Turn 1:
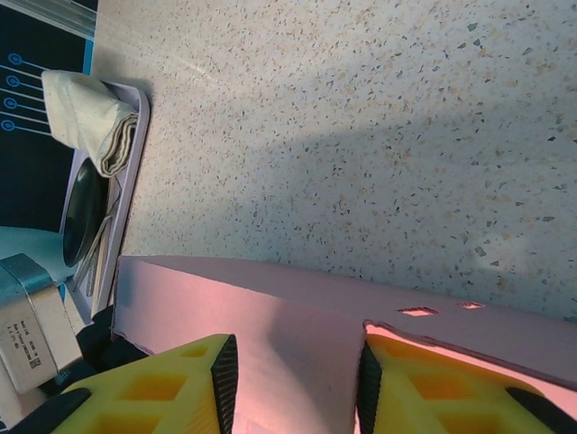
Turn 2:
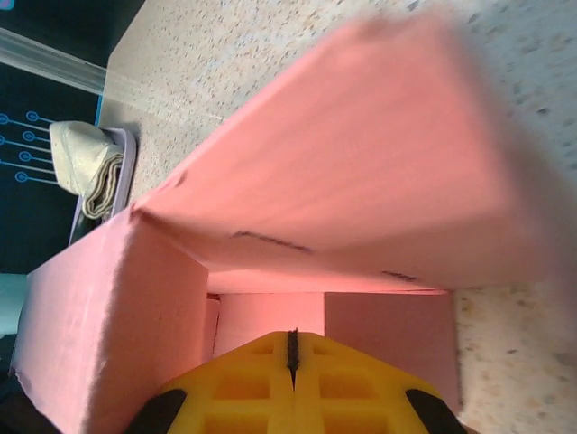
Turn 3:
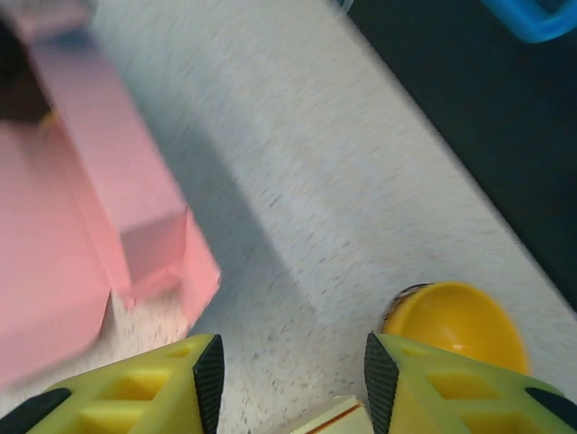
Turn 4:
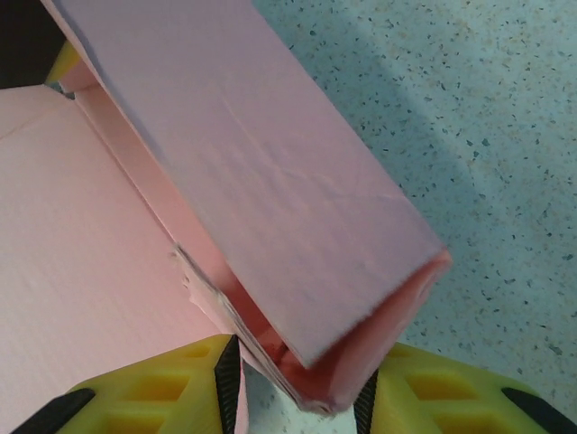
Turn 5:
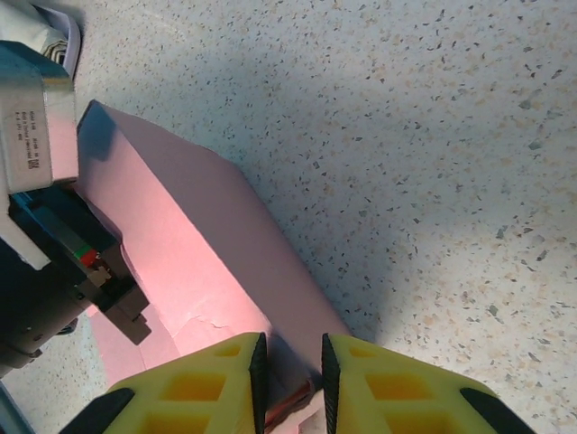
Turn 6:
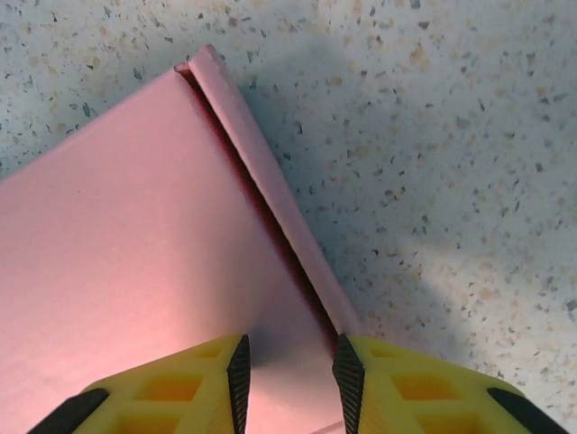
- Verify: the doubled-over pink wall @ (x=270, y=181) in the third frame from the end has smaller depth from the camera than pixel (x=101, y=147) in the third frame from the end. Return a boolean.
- true
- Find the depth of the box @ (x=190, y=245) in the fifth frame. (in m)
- 0.120 m
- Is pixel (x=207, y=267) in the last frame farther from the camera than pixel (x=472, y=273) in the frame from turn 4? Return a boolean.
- false
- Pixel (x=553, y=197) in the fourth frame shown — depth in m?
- 0.184 m
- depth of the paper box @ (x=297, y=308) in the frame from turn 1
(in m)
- 0.093 m
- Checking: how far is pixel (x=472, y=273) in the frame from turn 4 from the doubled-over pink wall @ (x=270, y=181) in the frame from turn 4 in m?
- 0.145 m
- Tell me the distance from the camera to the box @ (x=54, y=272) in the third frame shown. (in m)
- 0.245 m
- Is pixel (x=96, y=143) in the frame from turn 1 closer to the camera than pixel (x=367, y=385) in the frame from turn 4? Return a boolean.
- false
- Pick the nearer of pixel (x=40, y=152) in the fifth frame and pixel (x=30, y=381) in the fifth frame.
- pixel (x=40, y=152) in the fifth frame
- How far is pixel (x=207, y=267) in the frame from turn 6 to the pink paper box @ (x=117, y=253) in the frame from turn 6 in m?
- 0.025 m
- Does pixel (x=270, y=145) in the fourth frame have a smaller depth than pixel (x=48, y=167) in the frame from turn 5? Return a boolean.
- true
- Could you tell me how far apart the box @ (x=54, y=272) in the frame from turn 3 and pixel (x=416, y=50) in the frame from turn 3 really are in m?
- 0.462 m
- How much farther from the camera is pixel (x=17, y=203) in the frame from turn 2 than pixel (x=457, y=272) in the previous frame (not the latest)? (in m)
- 0.440 m
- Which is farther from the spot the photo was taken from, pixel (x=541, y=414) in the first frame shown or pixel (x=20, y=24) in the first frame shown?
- pixel (x=20, y=24) in the first frame shown
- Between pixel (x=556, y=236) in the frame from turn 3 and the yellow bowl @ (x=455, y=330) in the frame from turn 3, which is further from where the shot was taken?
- pixel (x=556, y=236) in the frame from turn 3
